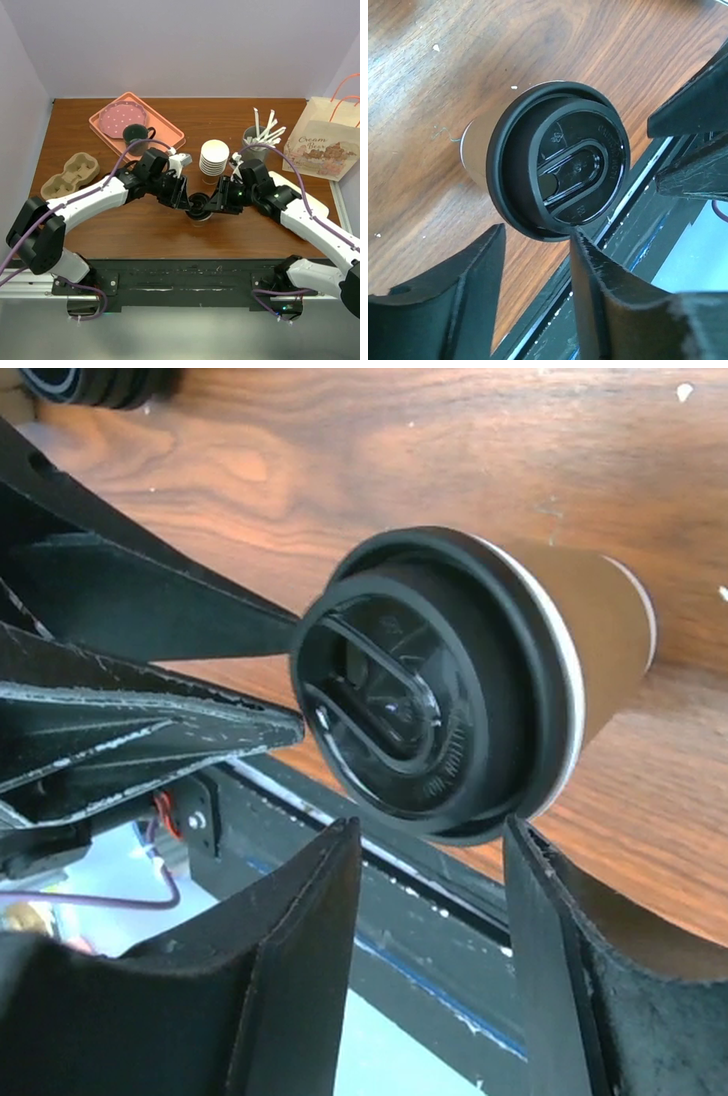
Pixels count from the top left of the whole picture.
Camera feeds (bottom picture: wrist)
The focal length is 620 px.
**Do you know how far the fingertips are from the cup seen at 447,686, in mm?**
34

